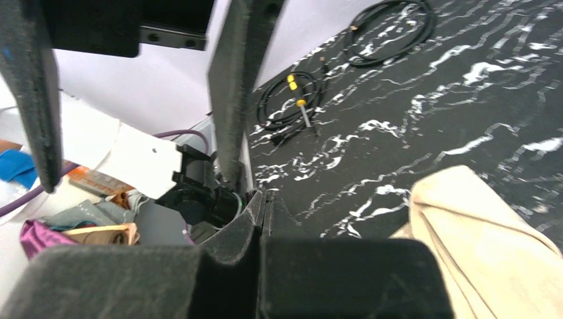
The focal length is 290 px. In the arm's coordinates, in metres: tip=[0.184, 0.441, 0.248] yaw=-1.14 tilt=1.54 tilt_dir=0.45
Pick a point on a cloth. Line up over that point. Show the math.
Cloth: pixel (499, 259)
Going straight down, the gripper lands at: (391, 288)
Gap right in the image ≈ 0.102 m
Gap up in the image ≈ 0.005 m
Image right, in the arm's axes = (cos(yaw), sin(yaw)) = (cos(-1.14), sin(-1.14)) = (0.418, -0.909)
Image up, in the arm's axes = (-sin(yaw), cos(yaw)) = (0.909, 0.418)
Move = gap right × image right + gap up × image up = 0.102 × (0.418, -0.909) + 0.005 × (0.909, 0.418) = (0.047, -0.091) m
Goal = tip + move = (0.184, 0.441) + (0.047, -0.091) = (0.231, 0.350) m
Length of the move = √(0.047² + (-0.091)²) = 0.102 m
Lined up to begin with (within 0.02 m)? 0.102 ≥ 0.02, so no
